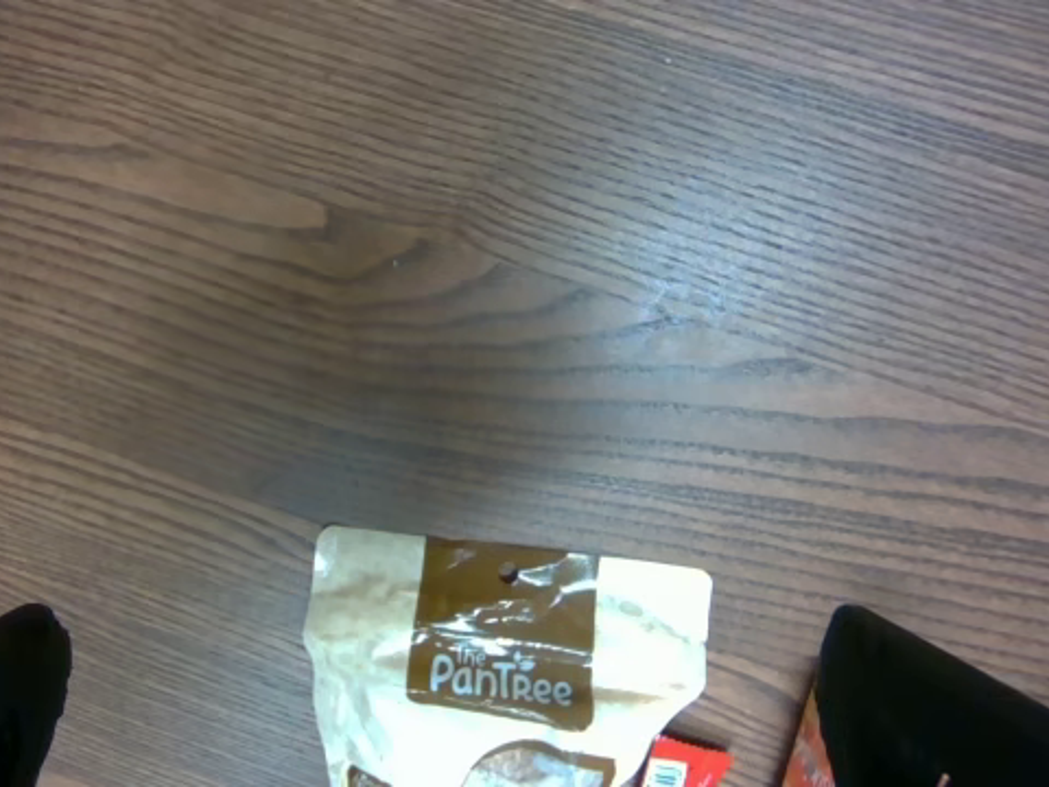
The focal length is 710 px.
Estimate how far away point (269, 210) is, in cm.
27.0
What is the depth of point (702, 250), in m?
0.257
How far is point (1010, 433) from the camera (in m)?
0.258
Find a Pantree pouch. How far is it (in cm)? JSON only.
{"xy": [508, 656], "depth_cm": 27.1}
